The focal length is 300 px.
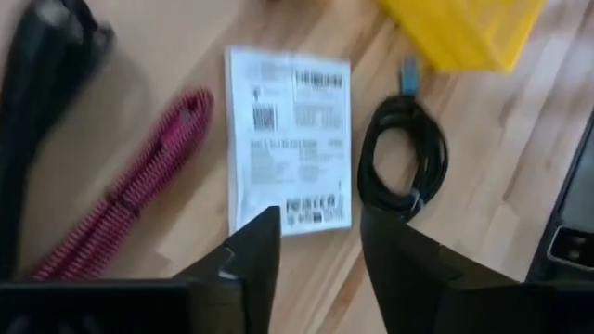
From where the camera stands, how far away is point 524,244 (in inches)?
13.75

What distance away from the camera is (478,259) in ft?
1.02

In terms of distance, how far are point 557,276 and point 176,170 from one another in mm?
424

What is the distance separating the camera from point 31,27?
0.13 meters

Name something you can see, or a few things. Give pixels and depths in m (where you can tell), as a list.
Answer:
- coiled black cable [404,158]
- white printed packet [288,139]: 0.203 m

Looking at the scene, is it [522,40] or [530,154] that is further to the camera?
[530,154]

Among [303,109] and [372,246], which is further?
[303,109]

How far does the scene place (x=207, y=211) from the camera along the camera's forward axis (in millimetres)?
187

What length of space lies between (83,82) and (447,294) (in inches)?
6.91

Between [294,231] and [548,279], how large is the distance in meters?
0.33

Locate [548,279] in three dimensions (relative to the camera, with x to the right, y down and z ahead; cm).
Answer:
(29.0, 12.8, 34.6)

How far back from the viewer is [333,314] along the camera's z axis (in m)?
0.23

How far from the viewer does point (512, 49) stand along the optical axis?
23.1cm

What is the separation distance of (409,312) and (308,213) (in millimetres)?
144

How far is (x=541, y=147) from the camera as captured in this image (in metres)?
0.36

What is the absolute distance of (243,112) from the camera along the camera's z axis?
190mm

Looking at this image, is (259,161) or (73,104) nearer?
(73,104)

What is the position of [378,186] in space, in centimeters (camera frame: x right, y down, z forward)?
(6.2, 1.4, 23.7)
